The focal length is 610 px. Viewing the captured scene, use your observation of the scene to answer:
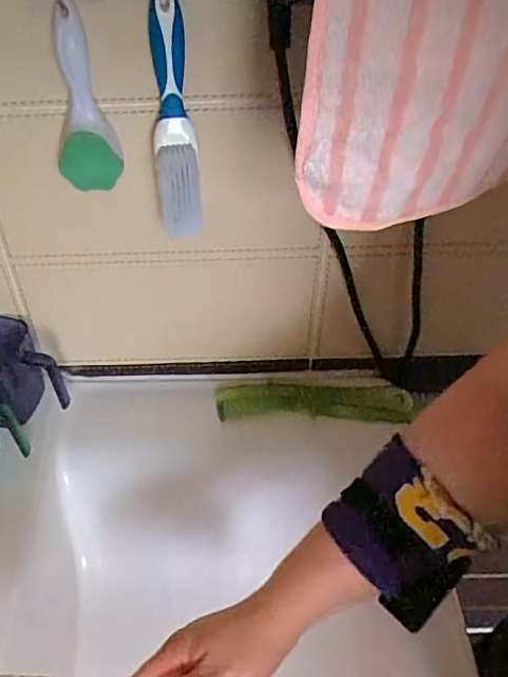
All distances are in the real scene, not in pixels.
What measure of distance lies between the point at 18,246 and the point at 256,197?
228mm

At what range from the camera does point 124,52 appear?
1.803 feet

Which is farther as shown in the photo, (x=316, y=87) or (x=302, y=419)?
(x=302, y=419)

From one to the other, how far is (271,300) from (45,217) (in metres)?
0.23

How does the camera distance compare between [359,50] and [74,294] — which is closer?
[359,50]

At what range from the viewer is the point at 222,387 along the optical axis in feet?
2.26

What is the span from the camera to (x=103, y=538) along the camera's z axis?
62.6 cm

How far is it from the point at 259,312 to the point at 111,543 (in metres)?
0.28

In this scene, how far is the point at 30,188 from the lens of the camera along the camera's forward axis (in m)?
0.52

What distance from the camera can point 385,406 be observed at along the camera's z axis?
2.217ft

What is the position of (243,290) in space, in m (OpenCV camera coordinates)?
(-0.011, -0.048, 0.604)

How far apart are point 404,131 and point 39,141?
0.32 m

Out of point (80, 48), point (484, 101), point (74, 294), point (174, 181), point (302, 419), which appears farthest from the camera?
point (302, 419)

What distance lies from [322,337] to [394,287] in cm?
9.7

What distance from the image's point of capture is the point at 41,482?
60.7cm

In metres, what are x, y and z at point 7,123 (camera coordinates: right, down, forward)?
(-0.198, -0.173, 0.472)

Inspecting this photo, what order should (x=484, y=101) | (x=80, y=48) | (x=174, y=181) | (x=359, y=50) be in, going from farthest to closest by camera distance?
1. (x=174, y=181)
2. (x=80, y=48)
3. (x=484, y=101)
4. (x=359, y=50)

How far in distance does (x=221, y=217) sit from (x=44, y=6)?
218 mm

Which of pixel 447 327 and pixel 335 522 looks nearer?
pixel 335 522

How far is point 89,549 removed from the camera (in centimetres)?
62.1

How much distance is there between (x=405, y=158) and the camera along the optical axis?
0.32 m

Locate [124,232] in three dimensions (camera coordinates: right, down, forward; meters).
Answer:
(-0.120, -0.099, 0.557)

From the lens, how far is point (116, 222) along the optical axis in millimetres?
549
